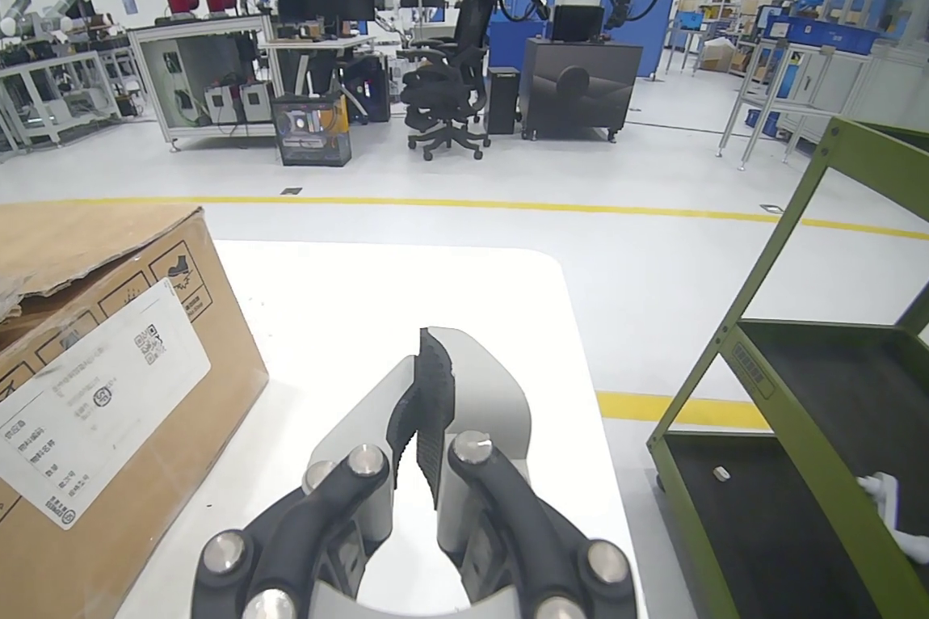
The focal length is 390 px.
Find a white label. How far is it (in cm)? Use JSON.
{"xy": [81, 409], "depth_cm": 19.0}
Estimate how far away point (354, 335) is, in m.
0.406
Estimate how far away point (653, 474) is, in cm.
92.9
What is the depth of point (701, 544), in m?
0.686
